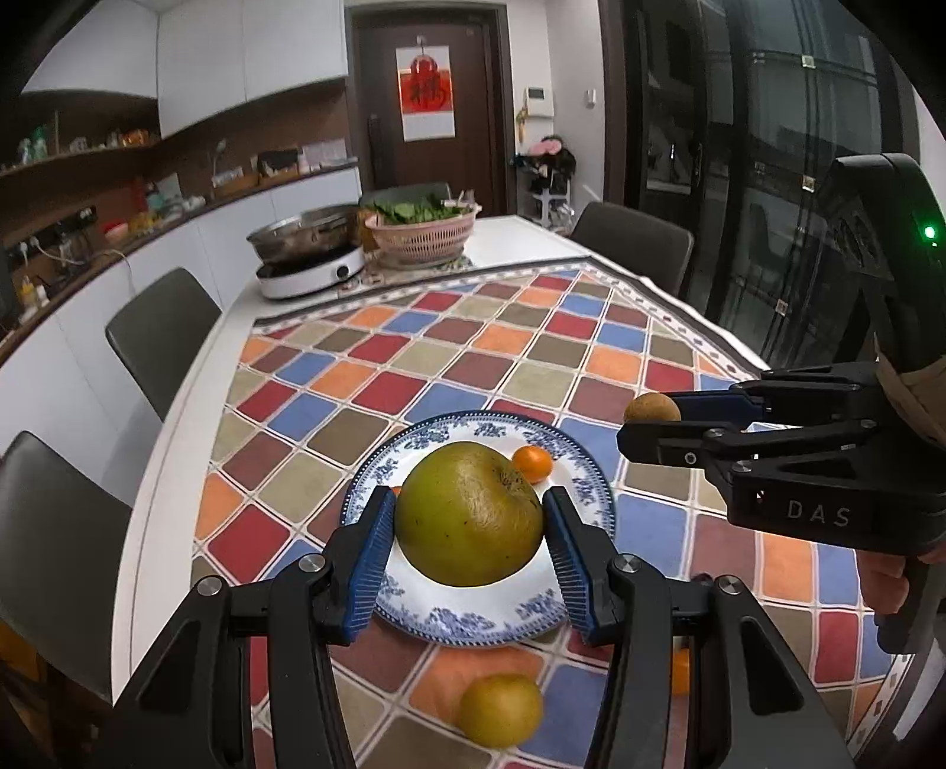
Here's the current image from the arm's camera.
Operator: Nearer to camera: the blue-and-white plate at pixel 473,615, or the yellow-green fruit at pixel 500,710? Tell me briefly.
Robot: The yellow-green fruit, it seems.
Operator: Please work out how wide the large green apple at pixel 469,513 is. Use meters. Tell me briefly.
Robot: About 0.046 m.
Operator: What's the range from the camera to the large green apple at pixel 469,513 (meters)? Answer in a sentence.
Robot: That's 0.096 m.
